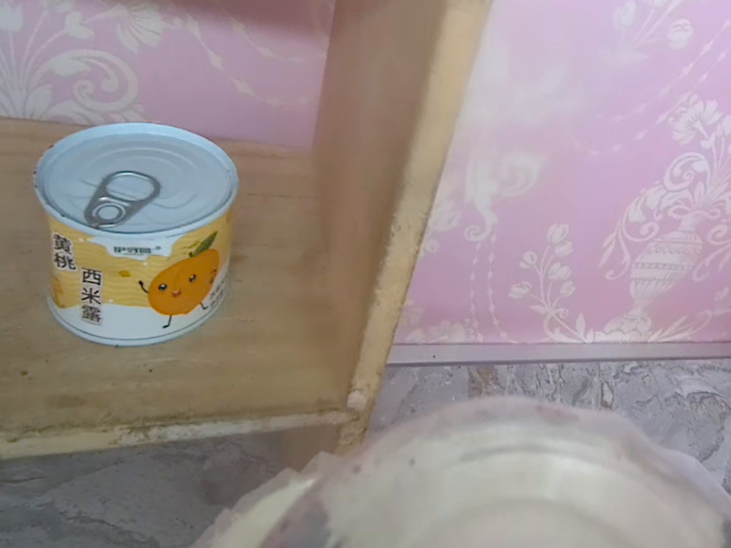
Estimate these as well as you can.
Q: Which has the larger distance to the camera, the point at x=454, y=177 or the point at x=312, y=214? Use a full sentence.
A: Of the point at x=454, y=177 and the point at x=312, y=214, the one sitting further away is the point at x=454, y=177.
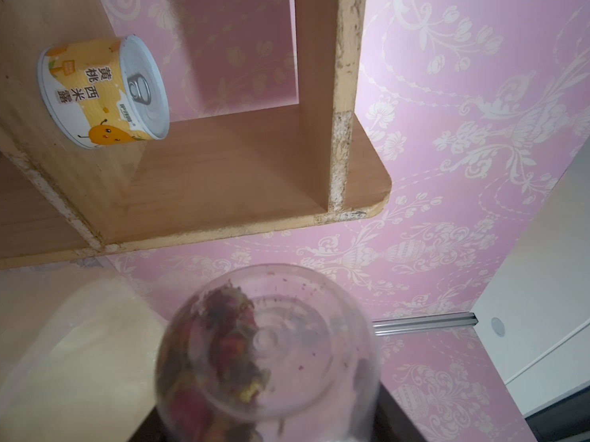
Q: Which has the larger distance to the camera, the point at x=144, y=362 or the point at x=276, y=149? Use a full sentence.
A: Of the point at x=144, y=362 and the point at x=276, y=149, the one sitting further away is the point at x=276, y=149.
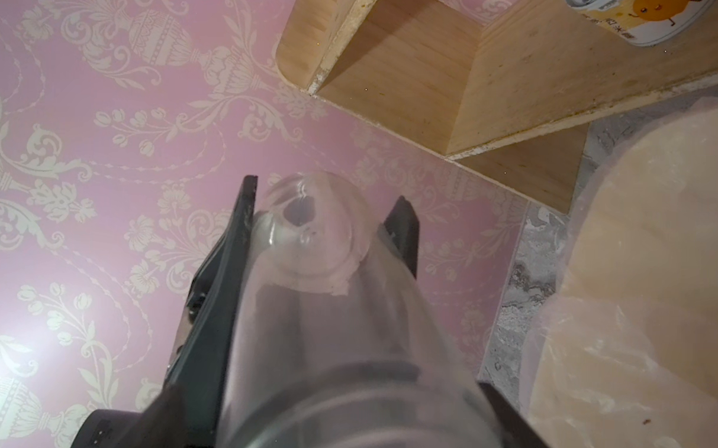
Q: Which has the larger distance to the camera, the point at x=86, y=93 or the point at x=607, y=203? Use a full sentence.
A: Of the point at x=86, y=93 and the point at x=607, y=203, the one sitting further away is the point at x=86, y=93.
